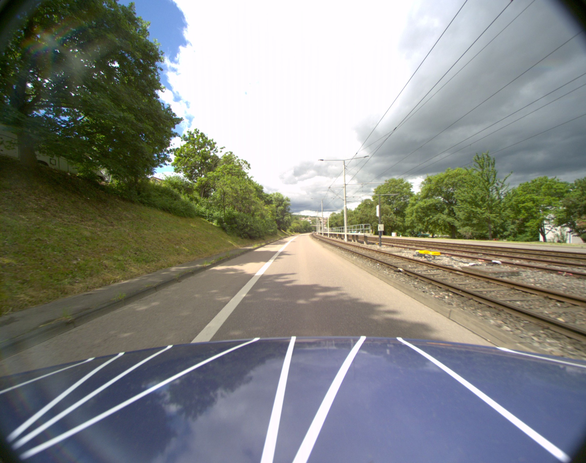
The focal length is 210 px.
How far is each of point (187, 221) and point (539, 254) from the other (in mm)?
23799

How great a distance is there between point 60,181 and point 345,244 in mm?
22252

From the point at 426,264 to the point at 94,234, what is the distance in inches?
551

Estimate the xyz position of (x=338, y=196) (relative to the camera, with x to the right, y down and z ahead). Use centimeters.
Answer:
(572, -490, 2682)

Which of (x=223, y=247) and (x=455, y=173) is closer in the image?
(x=223, y=247)

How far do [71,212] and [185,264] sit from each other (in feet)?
17.3

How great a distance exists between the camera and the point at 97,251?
7.18 metres

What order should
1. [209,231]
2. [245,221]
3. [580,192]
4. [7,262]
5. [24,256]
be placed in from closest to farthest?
[7,262]
[24,256]
[209,231]
[245,221]
[580,192]

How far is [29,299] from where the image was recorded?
14.4 feet

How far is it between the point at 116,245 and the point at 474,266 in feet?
46.7

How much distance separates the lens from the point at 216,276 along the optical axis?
7.89 metres

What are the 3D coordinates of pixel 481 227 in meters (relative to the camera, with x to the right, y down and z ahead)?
(29.94, -1.06, 32.89)

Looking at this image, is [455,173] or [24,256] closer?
[24,256]

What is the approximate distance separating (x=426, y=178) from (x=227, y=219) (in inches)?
1471

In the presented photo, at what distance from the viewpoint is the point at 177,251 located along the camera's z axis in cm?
1055

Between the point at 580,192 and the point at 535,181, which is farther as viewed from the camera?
the point at 535,181

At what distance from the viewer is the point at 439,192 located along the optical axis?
131ft

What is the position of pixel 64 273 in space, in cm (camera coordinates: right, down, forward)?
(-613, 106, 550)

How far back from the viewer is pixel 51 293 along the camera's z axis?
479 cm

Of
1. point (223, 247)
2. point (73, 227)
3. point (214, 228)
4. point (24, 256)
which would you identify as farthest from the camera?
point (214, 228)

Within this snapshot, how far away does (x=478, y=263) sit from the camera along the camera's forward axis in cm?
867

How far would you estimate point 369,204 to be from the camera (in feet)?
174

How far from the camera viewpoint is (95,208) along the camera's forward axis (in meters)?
10.9
